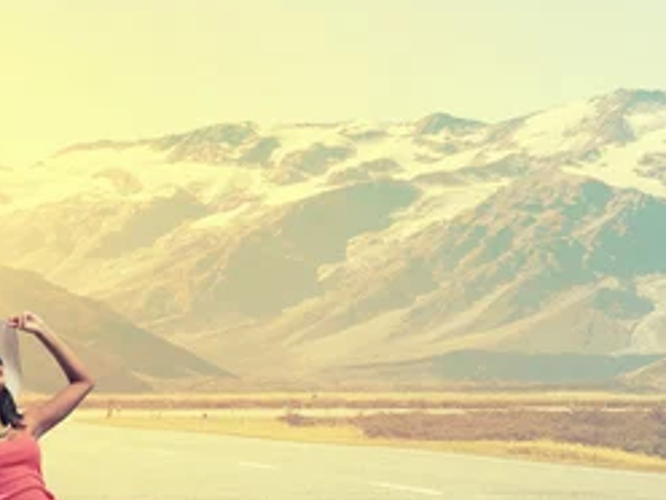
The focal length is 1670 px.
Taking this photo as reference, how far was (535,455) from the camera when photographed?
3457 cm

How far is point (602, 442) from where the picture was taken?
51588 millimetres

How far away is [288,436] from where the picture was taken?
4878 cm

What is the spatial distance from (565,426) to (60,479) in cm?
3833

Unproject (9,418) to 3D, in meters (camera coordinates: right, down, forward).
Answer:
(-1.36, 0.71, 7.13)

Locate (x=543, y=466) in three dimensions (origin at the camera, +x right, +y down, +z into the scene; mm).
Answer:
(3402, 3493, 26688)

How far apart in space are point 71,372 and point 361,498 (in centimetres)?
1163

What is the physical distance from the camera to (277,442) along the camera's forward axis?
1579 inches

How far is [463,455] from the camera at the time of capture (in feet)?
103

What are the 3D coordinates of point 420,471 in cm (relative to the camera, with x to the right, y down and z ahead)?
(132, 335, 2506)

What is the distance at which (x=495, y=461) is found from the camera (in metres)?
28.6

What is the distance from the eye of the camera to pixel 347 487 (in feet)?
68.9

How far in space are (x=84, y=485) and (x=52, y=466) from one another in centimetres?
564

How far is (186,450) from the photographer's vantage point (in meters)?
34.5

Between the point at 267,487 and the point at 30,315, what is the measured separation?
1433 cm

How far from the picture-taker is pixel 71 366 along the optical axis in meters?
7.67
